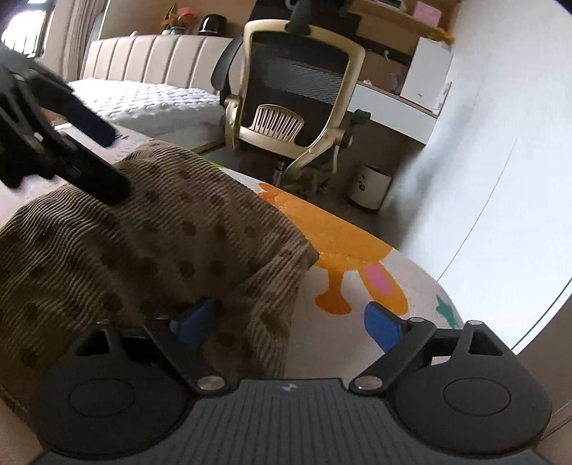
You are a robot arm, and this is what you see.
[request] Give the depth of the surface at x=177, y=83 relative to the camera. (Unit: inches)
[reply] around 47.4 in
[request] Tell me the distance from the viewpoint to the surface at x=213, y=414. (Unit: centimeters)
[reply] around 4.5 cm
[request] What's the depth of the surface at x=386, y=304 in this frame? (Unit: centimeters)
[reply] around 21.7 cm
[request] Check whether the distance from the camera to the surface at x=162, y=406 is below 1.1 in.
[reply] no
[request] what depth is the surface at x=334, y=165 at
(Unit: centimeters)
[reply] around 102.4 cm
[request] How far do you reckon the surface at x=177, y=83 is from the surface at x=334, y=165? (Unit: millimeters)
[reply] around 1014 mm
